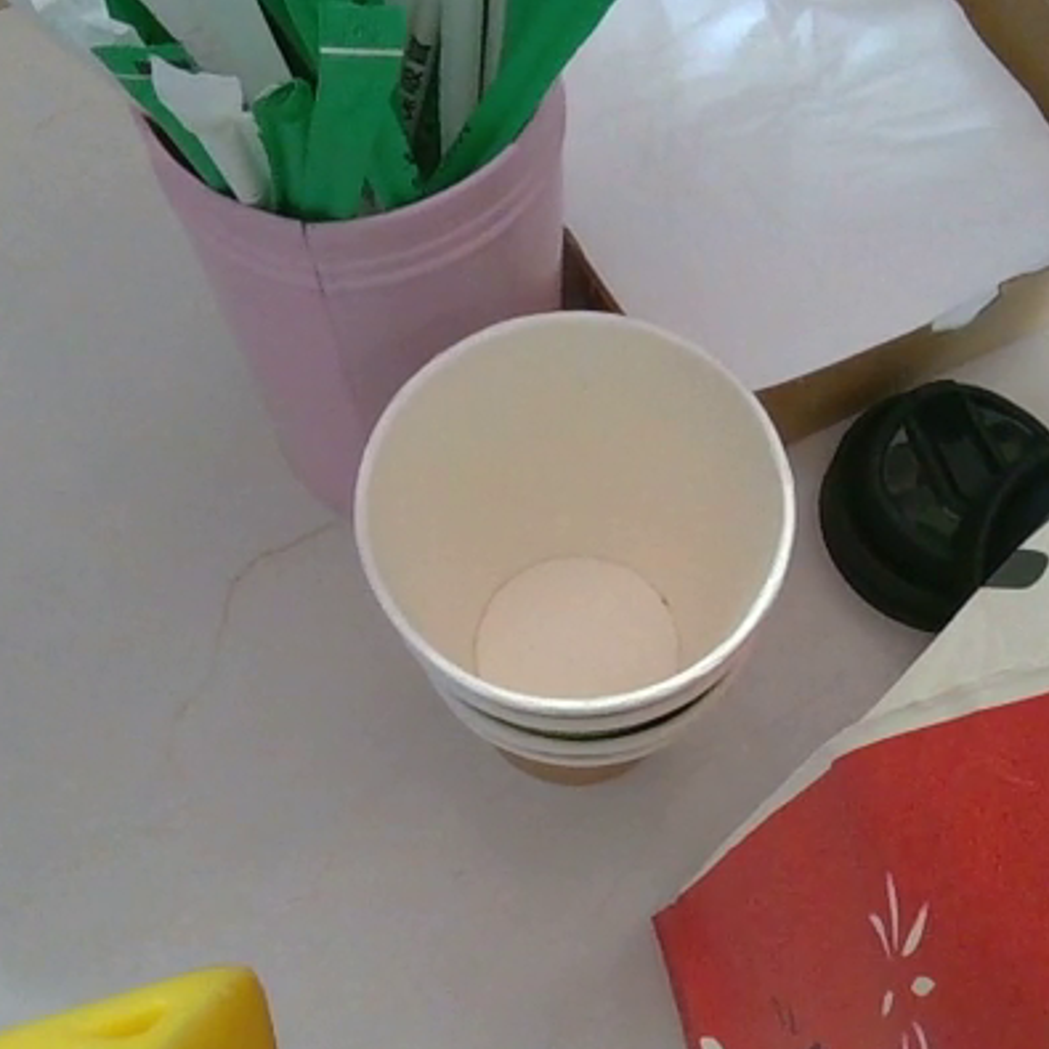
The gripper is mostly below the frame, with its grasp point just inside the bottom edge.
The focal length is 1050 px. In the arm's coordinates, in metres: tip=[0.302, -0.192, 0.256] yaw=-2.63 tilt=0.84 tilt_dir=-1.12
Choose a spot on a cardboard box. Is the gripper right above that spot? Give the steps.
Cardboard box: at (1026, 33)
Going straight down, the gripper lands at: (569, 1045)
Offset right in the picture ≈ 0.180 m
Offset up in the picture ≈ 0.368 m
Picture right, in the arm's axes = (cos(yaw), sin(yaw)) = (cos(-2.63), sin(-2.63)) = (-0.872, -0.490)
Picture up, in the arm's axes = (-sin(yaw), cos(yaw)) = (0.490, -0.872)
Move = offset right * picture right + offset up * picture up = 0.180 * (-0.872, -0.490) + 0.368 * (0.490, -0.872) = (0.023, -0.409) m
Goal = tip + move = (0.302, -0.192) + (0.023, -0.409) = (0.325, -0.601) m
Length of the move = sqrt(0.023^2 + (-0.409)^2) = 0.410 m
Lined up (within 0.02 m)? 0.410 >= 0.02, so no
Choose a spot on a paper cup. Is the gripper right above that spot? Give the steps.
Paper cup: at (577, 487)
Going straight down, the gripper lands at: (569, 1045)
Offset right in the picture ≈ 0.001 m
Offset up in the picture ≈ 0.136 m
Picture right, in the arm's axes = (cos(yaw), sin(yaw)) = (cos(-2.63), sin(-2.63)) = (-0.872, -0.490)
Picture up, in the arm's axes = (-sin(yaw), cos(yaw)) = (0.490, -0.872)
Move = offset right * picture right + offset up * picture up = 0.001 * (-0.872, -0.490) + 0.136 * (0.490, -0.872) = (0.066, -0.119) m
Goal = tip + move = (0.302, -0.192) + (0.066, -0.119) = (0.368, -0.311) m
Length of the move = sqrt(0.066^2 + (-0.119)^2) = 0.136 m
Lined up (within 0.02 m)? 0.136 >= 0.02, so no
